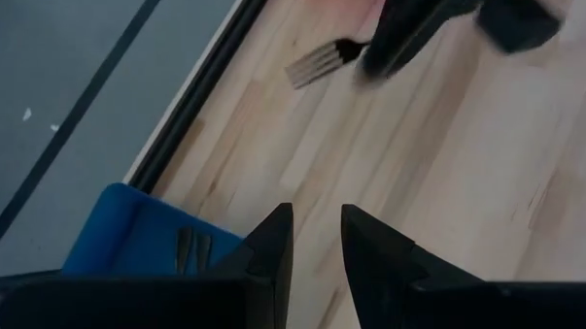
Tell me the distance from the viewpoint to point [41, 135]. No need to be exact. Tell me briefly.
Looks like 1.4m.
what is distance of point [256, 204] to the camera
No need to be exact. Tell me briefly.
I'd estimate 0.4m.
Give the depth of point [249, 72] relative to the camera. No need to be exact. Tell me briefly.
Roughly 0.4m from the viewpoint.
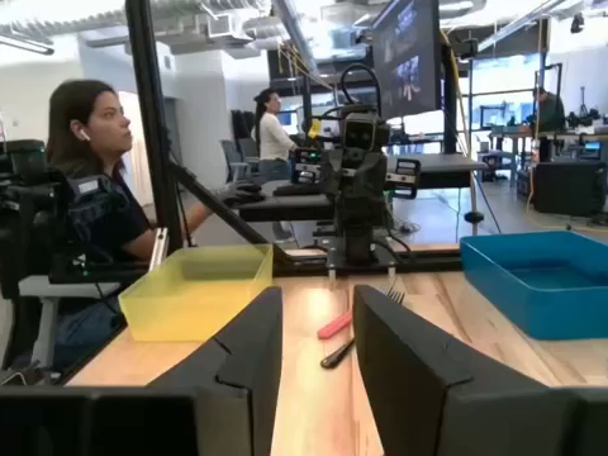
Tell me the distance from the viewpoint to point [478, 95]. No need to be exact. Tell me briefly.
Looks like 5.1m.
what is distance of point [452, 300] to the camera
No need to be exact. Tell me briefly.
I'd estimate 0.6m.
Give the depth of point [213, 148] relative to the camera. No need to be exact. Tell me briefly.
Roughly 5.7m from the viewpoint.
